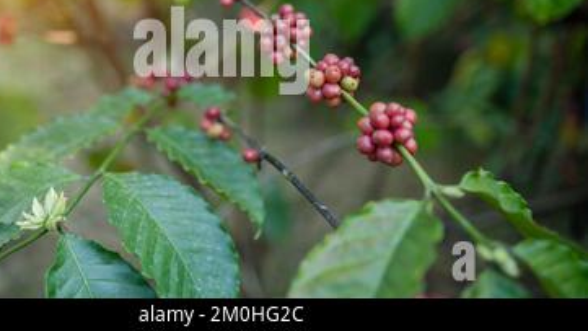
- Is the distance from the camera to pixel column 328, row 74 greater than the distance to the large green leaf @ column 75, row 131?
= no
- What's the range from the camera to the small white blossom (meters)? Roughly is fine. Just the number.
= 0.64
- Which is nearer to us in this shot, pixel column 548, row 8 or the thin twig @ column 285, row 173?
= thin twig @ column 285, row 173
- Along the viewing direction, how far away is pixel column 121, row 214 (meters)? Roughly is fine. Just the number.
= 0.64
- From the thin twig @ column 285, row 173, how far is the small white blossom @ column 44, row 212 (meters)? Roughly is fine. Just the number.
= 0.15
